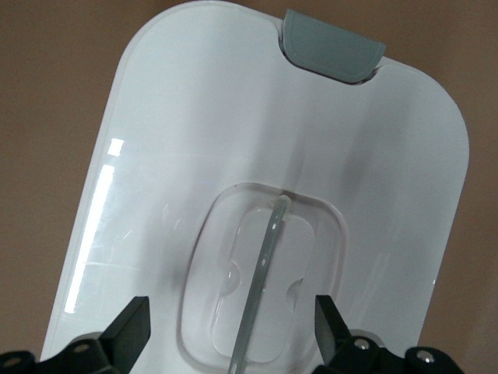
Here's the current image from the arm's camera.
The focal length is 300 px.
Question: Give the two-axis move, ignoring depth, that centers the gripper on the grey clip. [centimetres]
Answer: 5.2 cm right, 14.8 cm up.

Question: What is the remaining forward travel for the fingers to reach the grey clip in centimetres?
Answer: 3.5 cm.

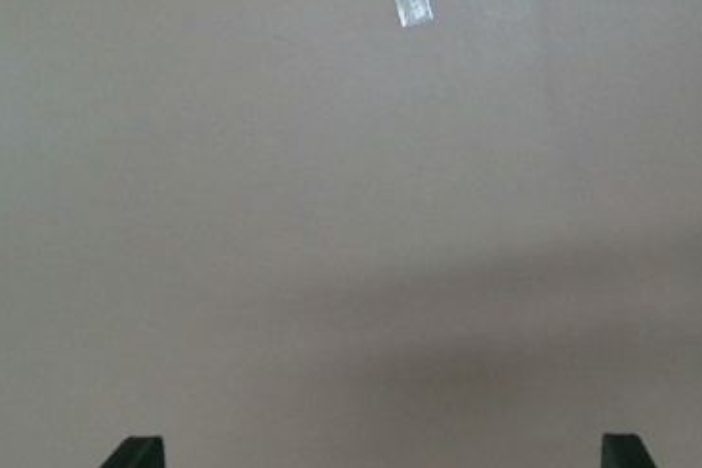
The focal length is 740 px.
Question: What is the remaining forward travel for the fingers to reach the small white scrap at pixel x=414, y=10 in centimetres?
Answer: 40.4 cm.

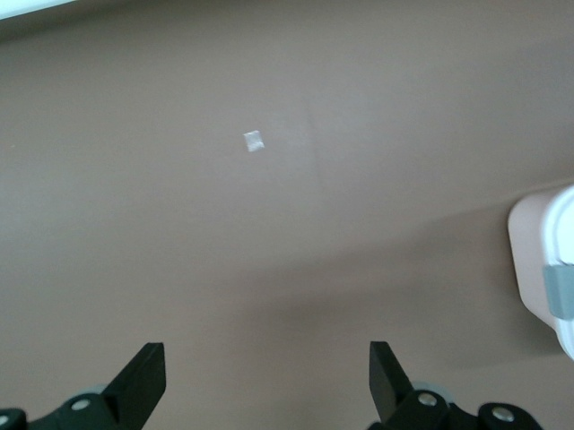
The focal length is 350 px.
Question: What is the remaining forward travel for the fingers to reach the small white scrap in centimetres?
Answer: 40.7 cm.

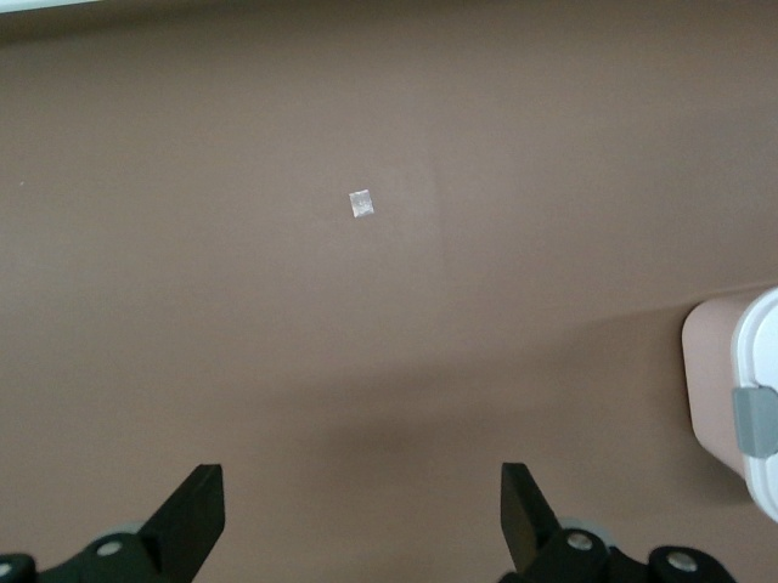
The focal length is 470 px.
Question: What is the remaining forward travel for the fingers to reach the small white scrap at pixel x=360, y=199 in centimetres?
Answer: 41.8 cm.

